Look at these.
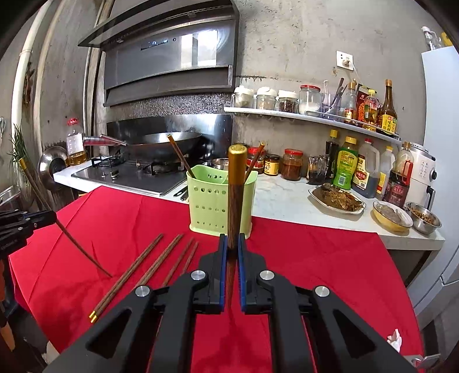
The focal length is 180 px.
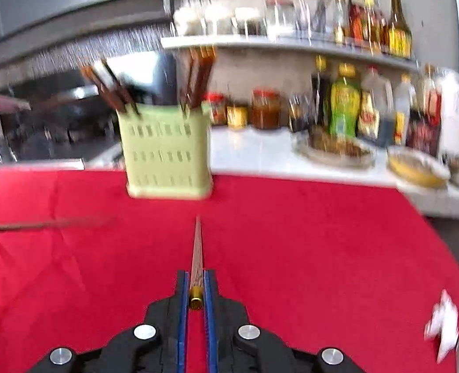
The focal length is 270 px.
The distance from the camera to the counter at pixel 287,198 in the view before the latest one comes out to 60.4 cm.
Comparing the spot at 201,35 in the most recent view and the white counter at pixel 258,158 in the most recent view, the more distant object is the spot at 201,35 in the most recent view.
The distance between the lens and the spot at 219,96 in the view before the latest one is 79.0 cm.
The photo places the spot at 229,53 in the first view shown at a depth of 64.8 cm.
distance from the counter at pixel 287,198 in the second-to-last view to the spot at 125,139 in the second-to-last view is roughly 105.0 cm
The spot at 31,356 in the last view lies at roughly 15.2 cm from the camera.
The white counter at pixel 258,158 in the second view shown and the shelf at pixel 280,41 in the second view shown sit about 35.1 cm from each other.
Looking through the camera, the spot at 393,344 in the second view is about 18.5 cm away.
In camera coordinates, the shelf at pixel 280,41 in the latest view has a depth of 67.0 cm.
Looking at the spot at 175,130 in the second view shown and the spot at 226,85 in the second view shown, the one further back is the spot at 226,85 in the second view shown.
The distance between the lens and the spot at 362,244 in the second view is 32.3 cm.
